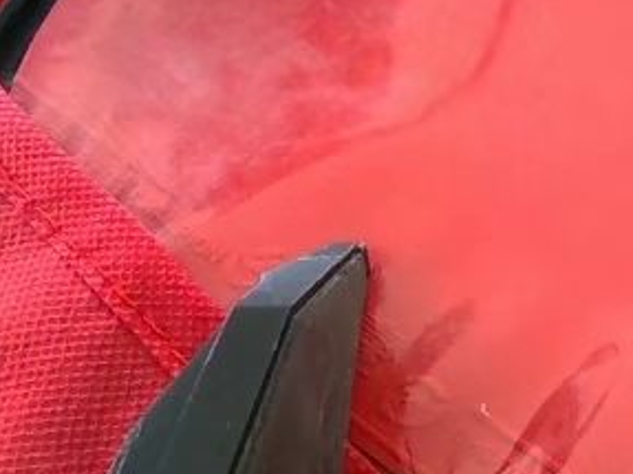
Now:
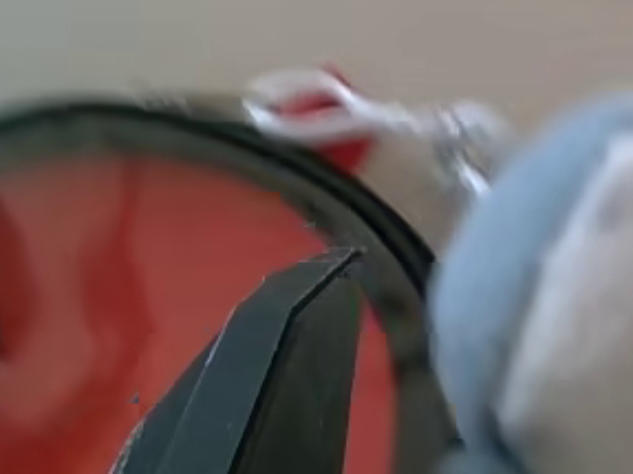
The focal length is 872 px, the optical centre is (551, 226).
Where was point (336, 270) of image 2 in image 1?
on the gripper
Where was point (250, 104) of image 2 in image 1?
out of view
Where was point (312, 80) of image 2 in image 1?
out of view
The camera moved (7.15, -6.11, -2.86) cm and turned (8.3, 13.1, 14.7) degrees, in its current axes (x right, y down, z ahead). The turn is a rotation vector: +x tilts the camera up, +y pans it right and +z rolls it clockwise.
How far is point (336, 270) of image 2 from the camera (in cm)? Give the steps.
In image 1: it moves with the camera, so can't triangulate
Depth by eye ≈ 10.5 cm
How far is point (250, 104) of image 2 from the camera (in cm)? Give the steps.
In image 1: out of view, so can't triangulate
Depth by eye ≈ 21.4 cm
